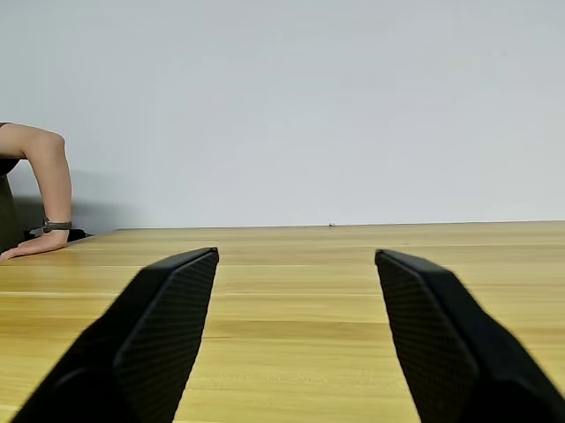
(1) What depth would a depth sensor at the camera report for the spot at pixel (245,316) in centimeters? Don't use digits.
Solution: Thirty centimetres.
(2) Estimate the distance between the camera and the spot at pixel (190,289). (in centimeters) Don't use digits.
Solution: Eight centimetres.
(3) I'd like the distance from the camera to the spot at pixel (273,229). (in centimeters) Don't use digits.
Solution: Seventy centimetres.
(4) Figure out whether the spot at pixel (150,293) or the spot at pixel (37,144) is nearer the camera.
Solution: The spot at pixel (150,293).
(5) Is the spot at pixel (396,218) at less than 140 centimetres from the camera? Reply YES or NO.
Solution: YES.
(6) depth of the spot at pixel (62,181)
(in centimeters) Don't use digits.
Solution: Sixty-three centimetres.
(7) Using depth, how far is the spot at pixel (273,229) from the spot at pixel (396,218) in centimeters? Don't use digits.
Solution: Thirty-two centimetres.
